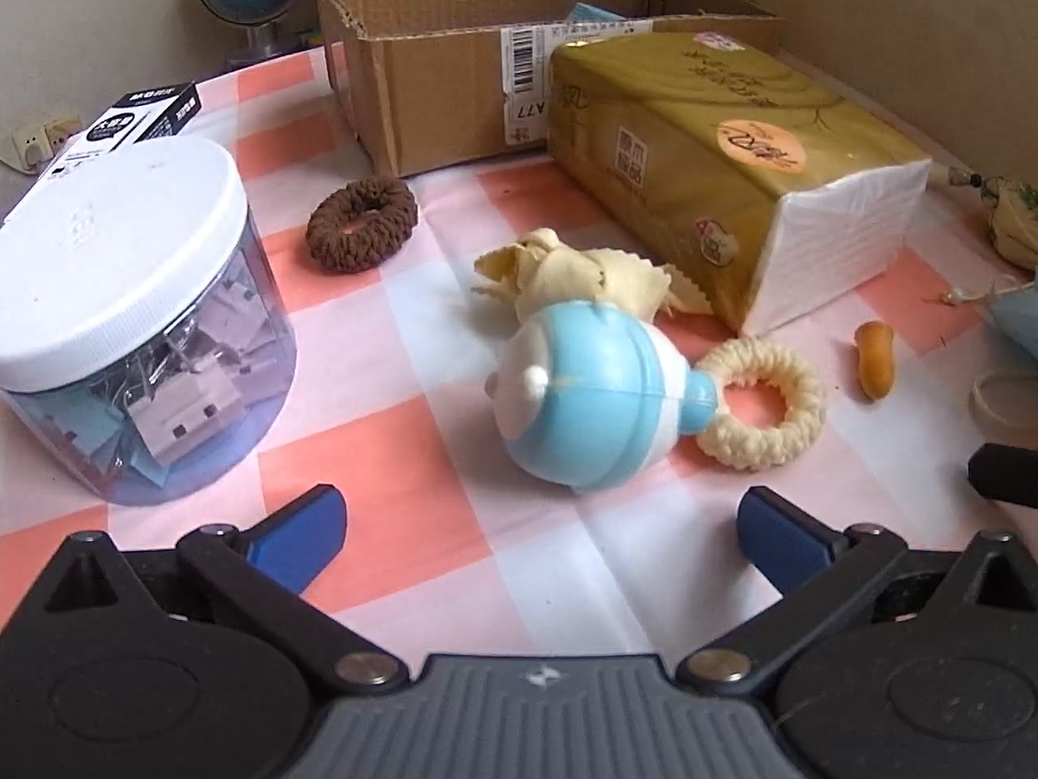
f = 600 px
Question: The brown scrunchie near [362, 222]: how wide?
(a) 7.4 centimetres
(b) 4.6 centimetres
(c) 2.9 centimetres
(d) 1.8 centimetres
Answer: b

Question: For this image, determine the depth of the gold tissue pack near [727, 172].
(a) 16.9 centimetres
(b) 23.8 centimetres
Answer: a

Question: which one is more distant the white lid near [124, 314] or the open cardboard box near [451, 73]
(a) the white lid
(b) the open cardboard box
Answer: b

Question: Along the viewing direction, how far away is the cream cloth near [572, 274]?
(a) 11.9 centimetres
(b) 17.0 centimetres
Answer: b

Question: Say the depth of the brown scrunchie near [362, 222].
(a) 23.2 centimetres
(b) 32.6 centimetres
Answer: a

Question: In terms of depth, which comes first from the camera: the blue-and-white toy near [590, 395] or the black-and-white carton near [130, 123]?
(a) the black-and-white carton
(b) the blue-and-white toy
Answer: b

